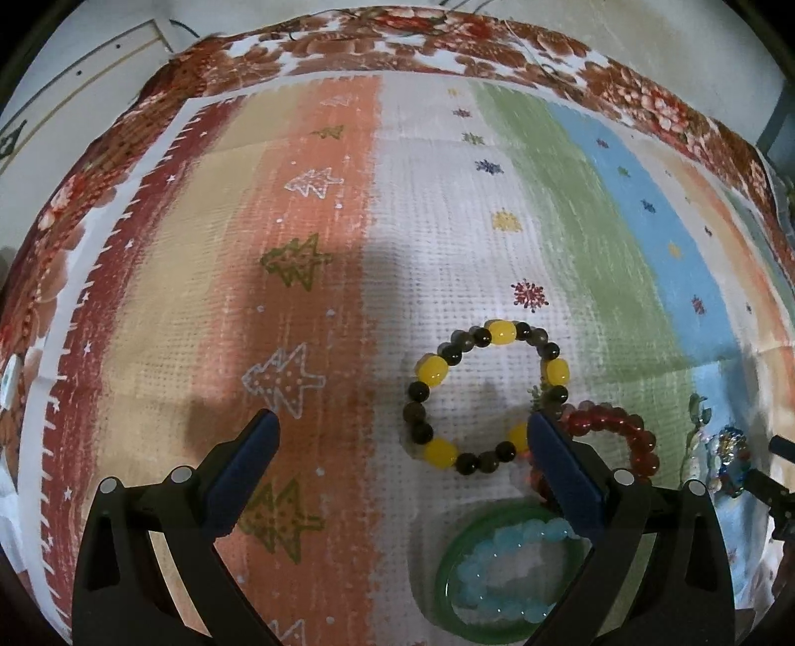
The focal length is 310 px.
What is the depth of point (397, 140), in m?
0.23
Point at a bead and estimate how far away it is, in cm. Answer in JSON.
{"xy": [432, 371], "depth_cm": 13.9}
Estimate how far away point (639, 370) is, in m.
0.15
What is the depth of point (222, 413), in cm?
12.5
